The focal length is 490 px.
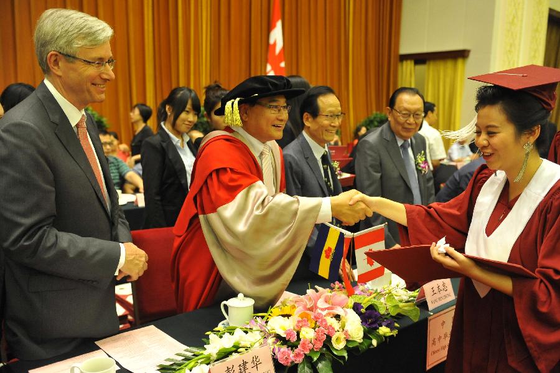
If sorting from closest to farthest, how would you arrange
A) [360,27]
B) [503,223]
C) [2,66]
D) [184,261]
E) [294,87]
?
[503,223] < [184,261] < [294,87] < [2,66] < [360,27]

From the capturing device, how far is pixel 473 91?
9.09m

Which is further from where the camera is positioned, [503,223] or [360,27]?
[360,27]

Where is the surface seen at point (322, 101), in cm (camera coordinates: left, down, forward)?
(-23, -46, 271)

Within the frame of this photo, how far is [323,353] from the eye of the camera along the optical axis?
1514 millimetres

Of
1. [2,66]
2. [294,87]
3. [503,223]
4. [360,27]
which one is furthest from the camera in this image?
[360,27]

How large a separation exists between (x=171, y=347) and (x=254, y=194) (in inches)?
23.1

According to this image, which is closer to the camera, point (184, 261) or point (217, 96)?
point (184, 261)

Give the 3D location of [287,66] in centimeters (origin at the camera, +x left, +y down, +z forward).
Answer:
(-15, -224, 923)

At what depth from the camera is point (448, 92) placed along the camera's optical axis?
9.57m

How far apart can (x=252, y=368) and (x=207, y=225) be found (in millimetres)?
644

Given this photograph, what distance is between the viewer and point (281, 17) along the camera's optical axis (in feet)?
29.3

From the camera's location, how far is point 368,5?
33.2 ft

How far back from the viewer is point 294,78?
296 cm

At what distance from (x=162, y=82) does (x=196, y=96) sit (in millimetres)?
4147

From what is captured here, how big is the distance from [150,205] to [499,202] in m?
2.28

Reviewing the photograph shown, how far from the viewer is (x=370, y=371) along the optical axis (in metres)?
1.66

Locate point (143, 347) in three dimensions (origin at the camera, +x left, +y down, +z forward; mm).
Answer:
(439, 516, 1586)

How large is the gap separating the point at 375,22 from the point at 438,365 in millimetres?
9423

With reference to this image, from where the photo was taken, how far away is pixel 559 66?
1092 cm

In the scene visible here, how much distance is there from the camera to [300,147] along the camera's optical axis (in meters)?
2.65

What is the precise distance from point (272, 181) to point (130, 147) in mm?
5609

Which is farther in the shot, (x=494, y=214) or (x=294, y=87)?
(x=294, y=87)
